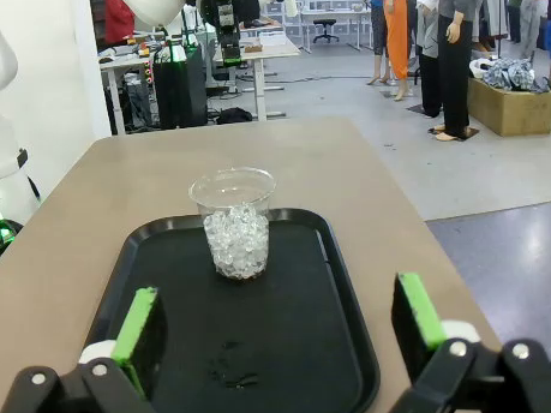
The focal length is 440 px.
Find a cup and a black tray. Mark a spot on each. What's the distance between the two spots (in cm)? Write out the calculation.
Cup: pixel (243, 251), depth ≈ 43.4 cm
Black tray: pixel (273, 351), depth ≈ 35.5 cm
Difference across the image ≈ 7.8 cm
Depth difference = 43.4 − 35.5 = 7.9 cm
Straight-line distance = √(difference across the image² + depth difference²) = √(7.8² + 7.9²) = 11.1 cm
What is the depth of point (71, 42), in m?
1.760
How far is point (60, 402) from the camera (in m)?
0.090
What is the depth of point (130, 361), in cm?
10.8
